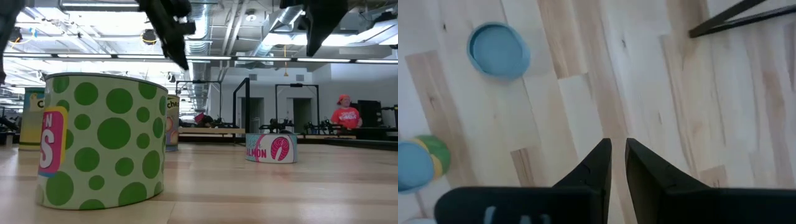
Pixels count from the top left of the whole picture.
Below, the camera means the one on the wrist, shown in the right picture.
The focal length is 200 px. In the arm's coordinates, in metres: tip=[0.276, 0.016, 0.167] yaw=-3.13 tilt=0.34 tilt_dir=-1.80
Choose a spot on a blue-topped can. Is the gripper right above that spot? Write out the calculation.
Blue-topped can: at (498, 49)
Where the gripper would land: (598, 123)
Gap right in the picture: about -0.124 m
Gap up in the picture: about 0.091 m
Picture right, in the arm's axes = (cos(yaw), sin(yaw)) = (cos(-3.13), sin(-3.13)) = (-1.000, -0.012)
Picture up, in the arm's axes = (-sin(yaw), cos(yaw)) = (0.012, -1.000)
Move = gap right * picture right + gap up * picture up = -0.124 * (-1.000, -0.012) + 0.091 * (0.012, -1.000) = (0.125, -0.090) m
New position = tip + move = (0.276, 0.016) + (0.125, -0.090) = (0.401, -0.074) m
Length of the move = sqrt(0.125^2 + (-0.090)^2) = 0.154 m
Lined up (within 0.02 m)? 0.154 >= 0.02, so no
